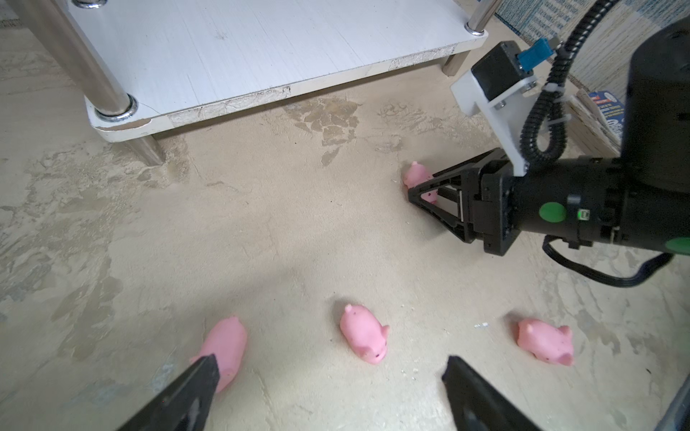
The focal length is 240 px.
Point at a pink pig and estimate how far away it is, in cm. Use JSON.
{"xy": [365, 334], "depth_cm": 19.6}
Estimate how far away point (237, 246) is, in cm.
23.6
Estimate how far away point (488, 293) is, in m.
0.254
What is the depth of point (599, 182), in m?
0.158
